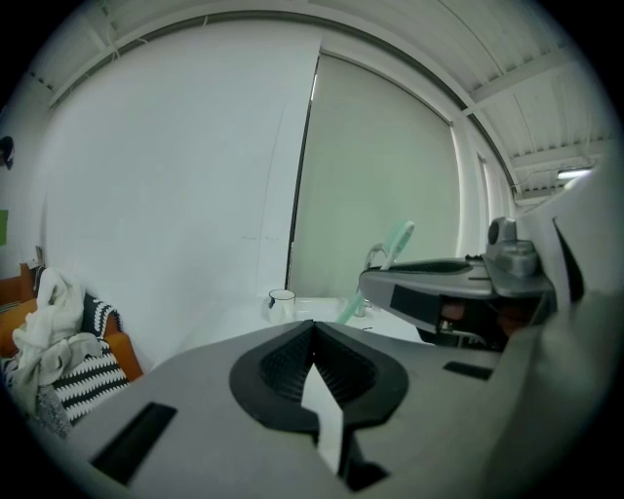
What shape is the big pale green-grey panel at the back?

A tall rectangle, curved by the lens

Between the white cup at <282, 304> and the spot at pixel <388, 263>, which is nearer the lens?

The spot at pixel <388, 263>.

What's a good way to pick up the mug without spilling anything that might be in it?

Grip it firmly by the handle or sides and keep it upright as you lift it slowly.

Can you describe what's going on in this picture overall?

A wide, round fisheye view shows a grey and black gripper in the foreground, with another similar gripper on the right. Beyond them is a white surface with a mug and a few other items, in front of a white wall and a large pale panel. On the left, a fluffy white item and black-and-white patterned fabric are draped over orange-brown furniture.

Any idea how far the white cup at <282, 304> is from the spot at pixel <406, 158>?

~113.4 cm.

